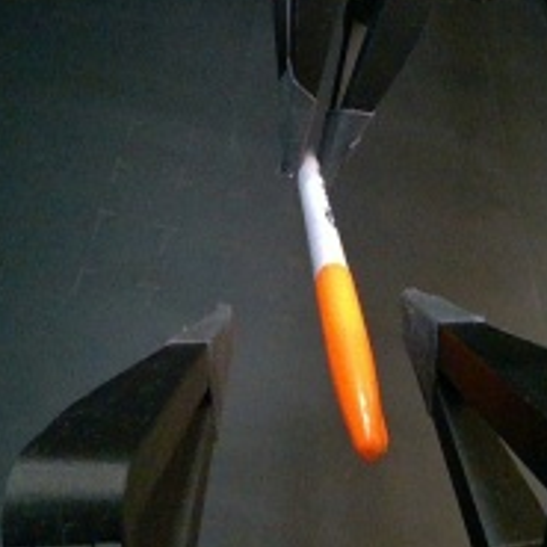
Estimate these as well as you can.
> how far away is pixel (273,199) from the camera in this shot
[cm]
about 40.1 cm
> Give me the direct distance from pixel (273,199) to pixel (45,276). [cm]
about 18.1 cm
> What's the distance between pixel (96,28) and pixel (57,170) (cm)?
about 15.2 cm
